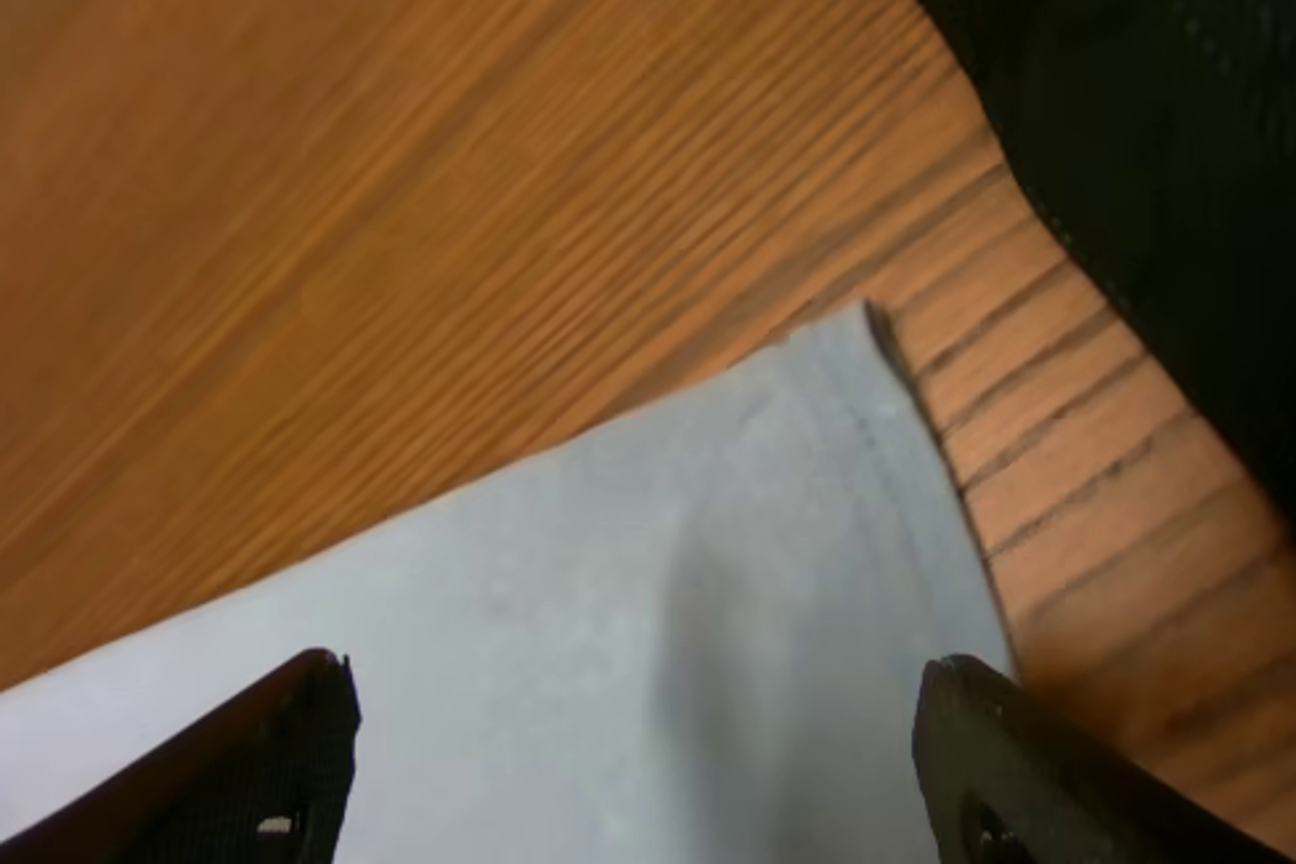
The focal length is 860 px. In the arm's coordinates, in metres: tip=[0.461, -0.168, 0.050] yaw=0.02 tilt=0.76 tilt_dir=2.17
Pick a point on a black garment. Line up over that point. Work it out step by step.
Black garment: at (1228, 56)
Spot straight below the gripper: (788, 647)
Offset right in the picture ~ 0.067 m
Offset up in the picture ~ 0.079 m
Picture right, in the arm's axes = (cos(yaw), sin(yaw)) = (cos(0.02), sin(0.02)) = (1.000, 0.020)
Picture up, in the arm's axes = (-sin(yaw), cos(yaw)) = (-0.020, 1.000)
Move = offset right * picture right + offset up * picture up = 0.067 * (1.000, 0.020) + 0.079 * (-0.020, 1.000) = (0.065, 0.080) m
New position = tip + move = (0.461, -0.168) + (0.065, 0.080) = (0.526, -0.088) m
Distance to move = sqrt(0.065**2 + 0.080**2) = 0.103 m
Lined up already (within 0.02 m)? 0.103 >= 0.02, so no
